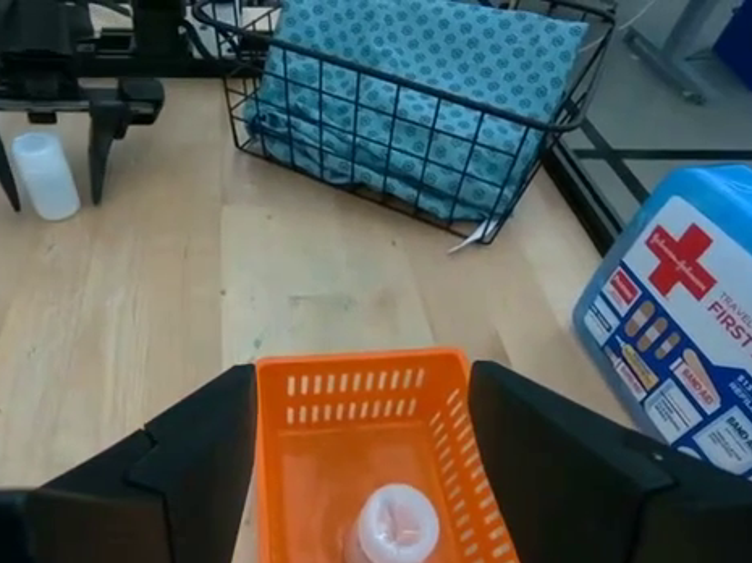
Prompt: camera fixed. does the small white vial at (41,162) move left or right to get centred horizontally?
Response: right

Prompt: Looking at the orange tray at (364,418), would the teal patterned cloth at (487,54) have to come closer to the camera or go farther from it to end up there?
Response: closer

Prompt: Toward which side of the frame must the small white vial be moved to get to the teal patterned cloth at (487,54)? Say left or right.
Response: right

Prompt: in this photo, which way does the orange tray at (364,418) have to slide to end up at the small white vial: right or left?
Response: left

Prompt: In the photo, compared with the teal patterned cloth at (487,54), is the small white vial down or up?
Response: down

